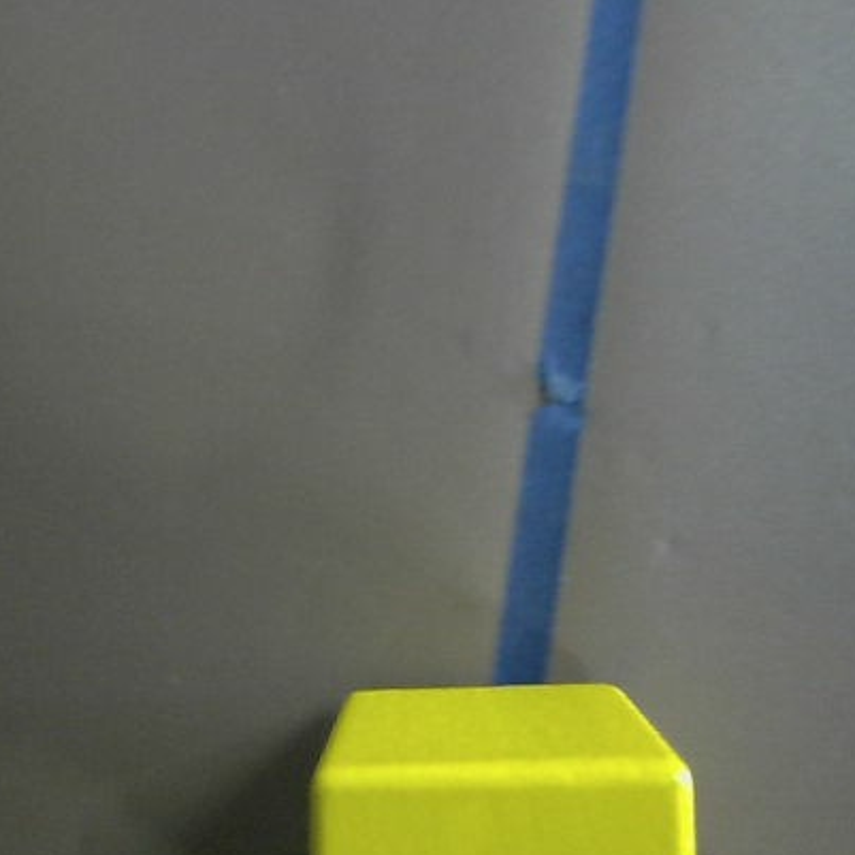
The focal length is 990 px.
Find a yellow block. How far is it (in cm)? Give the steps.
Position in the image: (493, 783)
Endpoints: (314, 784), (689, 784)
Apparent size = 689 - 314 = 375 px
True size ~ 5.0 cm
Distance = focal length * true size / apparent size = 990 * 5.0 / 375 = 13.2 cm
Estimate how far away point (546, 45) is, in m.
0.212
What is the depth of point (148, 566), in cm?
19.7
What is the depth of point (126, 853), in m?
0.190
